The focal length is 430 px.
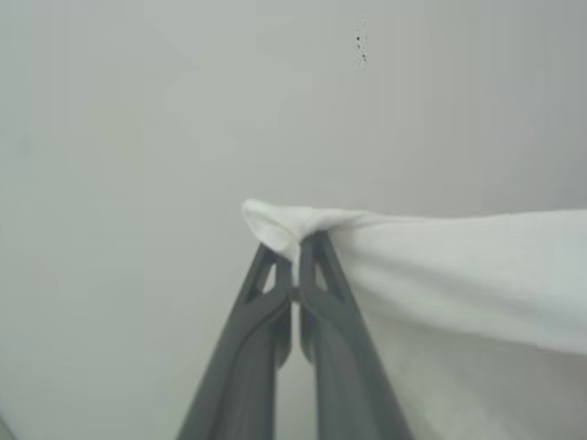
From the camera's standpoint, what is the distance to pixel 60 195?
0.627 meters

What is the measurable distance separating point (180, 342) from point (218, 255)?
0.497 feet

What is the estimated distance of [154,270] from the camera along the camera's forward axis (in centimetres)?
65.0

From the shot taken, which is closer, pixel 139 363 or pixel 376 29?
pixel 376 29

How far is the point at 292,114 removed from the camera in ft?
1.999

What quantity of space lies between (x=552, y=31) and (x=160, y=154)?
1.950 feet

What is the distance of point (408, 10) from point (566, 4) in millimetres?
233

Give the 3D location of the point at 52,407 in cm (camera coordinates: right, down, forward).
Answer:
(-38.5, 29.9, 69.4)

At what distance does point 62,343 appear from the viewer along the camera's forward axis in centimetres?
67.2

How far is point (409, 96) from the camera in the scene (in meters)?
0.605

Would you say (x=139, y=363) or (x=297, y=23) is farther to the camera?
(x=139, y=363)

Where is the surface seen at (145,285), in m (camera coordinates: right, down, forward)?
(-0.223, 0.098, 0.655)

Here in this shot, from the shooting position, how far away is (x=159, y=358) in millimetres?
678

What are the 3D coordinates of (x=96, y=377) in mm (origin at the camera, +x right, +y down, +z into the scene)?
(-308, 247, 683)

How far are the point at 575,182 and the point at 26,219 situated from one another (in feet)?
2.688

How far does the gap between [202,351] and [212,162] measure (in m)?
0.294

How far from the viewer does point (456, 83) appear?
60.2cm

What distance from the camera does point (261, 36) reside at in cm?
59.0

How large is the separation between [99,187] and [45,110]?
0.130 meters

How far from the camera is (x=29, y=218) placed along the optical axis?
2.079ft

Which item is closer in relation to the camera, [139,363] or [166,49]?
[166,49]
